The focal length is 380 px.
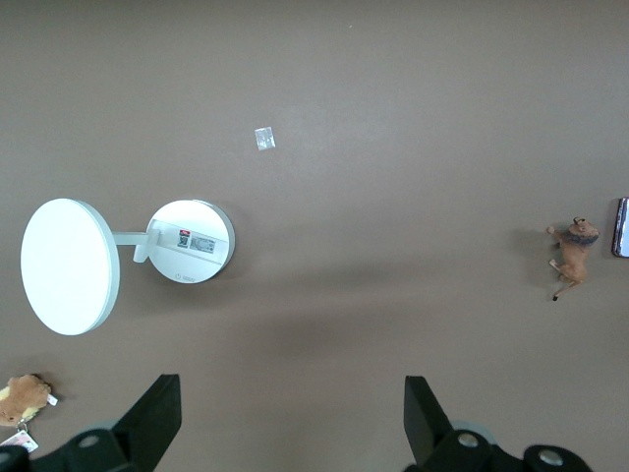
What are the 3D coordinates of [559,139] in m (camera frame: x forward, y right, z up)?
(0.540, 0.347, 0.145)

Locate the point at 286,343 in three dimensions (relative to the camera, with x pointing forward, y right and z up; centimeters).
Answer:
(57.8, -4.7, -15.7)

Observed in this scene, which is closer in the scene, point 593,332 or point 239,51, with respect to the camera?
point 239,51

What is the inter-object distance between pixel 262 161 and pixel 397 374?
1.239 feet

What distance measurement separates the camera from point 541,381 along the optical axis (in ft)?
1.918

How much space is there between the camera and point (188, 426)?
0.596 m

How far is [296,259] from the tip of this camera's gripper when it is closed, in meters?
0.400

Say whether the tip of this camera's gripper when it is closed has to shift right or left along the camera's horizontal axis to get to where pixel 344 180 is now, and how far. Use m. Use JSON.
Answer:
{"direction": "right", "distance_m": 0.049}

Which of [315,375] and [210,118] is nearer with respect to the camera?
[210,118]

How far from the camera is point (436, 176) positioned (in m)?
0.547

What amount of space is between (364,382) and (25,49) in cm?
68.2

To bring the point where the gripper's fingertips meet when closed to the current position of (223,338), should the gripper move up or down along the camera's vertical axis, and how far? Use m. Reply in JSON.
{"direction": "down", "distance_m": 0.087}

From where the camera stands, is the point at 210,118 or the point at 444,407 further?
the point at 444,407

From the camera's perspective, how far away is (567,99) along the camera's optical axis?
533 millimetres

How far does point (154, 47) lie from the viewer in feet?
1.724

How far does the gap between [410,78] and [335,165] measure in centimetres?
15.9

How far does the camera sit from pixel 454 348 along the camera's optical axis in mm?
578

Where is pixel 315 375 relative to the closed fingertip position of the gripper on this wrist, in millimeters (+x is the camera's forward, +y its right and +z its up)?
(420, 8, -145)

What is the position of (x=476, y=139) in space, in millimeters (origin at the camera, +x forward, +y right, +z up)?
(540, 226, 144)

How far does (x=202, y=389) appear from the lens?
1.929 ft

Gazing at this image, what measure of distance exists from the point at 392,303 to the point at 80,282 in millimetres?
406

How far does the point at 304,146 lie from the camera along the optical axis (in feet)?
1.778

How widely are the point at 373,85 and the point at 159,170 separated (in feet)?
1.076

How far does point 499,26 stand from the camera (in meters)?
0.521

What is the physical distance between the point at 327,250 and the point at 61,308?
0.336 meters
